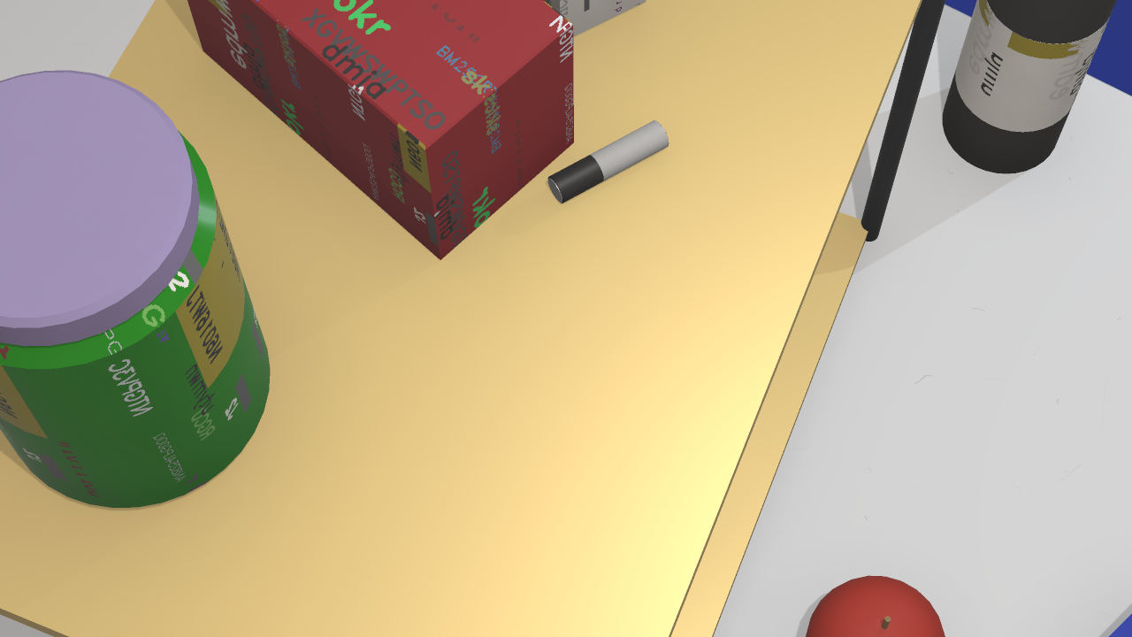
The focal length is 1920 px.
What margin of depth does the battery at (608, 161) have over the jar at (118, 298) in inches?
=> 6.2 inches.
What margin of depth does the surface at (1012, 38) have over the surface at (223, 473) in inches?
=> 10.0 inches.
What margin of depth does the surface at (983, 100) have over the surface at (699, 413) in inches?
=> 11.7 inches.
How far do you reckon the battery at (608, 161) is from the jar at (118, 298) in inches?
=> 8.3 inches.
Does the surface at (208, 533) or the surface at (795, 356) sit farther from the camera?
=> The surface at (795, 356).
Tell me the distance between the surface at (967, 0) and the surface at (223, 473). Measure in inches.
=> 56.1 inches.
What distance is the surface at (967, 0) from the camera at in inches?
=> 75.0 inches.
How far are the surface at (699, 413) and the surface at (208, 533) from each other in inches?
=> 6.5 inches.
